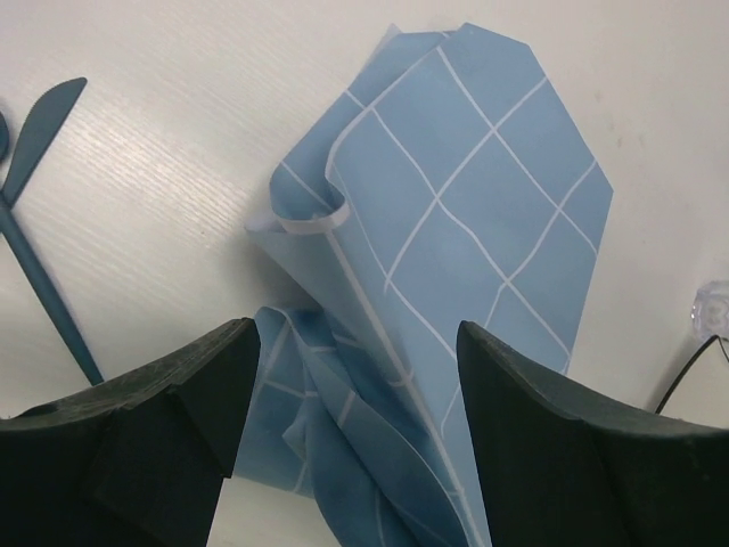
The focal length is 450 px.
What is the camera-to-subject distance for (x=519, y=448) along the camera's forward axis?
0.282 ft

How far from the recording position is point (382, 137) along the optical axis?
0.31 meters

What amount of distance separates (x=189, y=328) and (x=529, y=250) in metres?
0.26

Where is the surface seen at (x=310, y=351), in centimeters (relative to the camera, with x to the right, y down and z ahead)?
(-2.9, 3.6, 21.8)

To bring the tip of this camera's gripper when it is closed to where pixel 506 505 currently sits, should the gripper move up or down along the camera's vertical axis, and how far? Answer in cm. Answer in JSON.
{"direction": "down", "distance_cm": 3.2}

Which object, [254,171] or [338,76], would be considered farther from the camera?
[338,76]

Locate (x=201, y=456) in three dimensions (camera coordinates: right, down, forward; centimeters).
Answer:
(-3.8, 4.0, 10.0)

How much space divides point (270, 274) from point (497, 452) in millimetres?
203

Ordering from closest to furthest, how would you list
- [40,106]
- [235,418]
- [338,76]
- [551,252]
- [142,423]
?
[142,423] → [235,418] → [40,106] → [338,76] → [551,252]

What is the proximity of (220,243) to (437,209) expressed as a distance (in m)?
0.15

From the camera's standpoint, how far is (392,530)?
0.648 feet

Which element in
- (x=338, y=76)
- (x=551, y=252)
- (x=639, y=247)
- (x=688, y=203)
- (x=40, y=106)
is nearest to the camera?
(x=40, y=106)

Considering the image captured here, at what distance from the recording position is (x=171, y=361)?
101 millimetres

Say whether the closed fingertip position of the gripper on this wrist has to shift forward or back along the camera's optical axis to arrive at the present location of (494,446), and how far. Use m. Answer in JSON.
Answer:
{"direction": "back", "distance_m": 0.047}

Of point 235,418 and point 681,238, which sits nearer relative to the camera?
point 235,418

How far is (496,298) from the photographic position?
13.54 inches

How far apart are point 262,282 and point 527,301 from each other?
0.689 ft

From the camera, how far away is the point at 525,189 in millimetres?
356

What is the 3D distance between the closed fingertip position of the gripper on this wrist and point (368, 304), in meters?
0.02

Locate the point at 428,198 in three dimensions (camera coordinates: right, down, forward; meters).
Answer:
(0.043, -0.057, 0.321)

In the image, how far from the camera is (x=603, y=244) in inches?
15.38

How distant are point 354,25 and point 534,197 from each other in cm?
18.8

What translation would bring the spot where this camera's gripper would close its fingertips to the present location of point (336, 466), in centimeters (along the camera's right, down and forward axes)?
(-1.0, 6.7, 4.7)

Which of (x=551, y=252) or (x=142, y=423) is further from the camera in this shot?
(x=551, y=252)

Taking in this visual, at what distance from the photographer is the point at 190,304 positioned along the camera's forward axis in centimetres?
26.0

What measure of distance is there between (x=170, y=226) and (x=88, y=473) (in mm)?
216

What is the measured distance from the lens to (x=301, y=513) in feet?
0.94
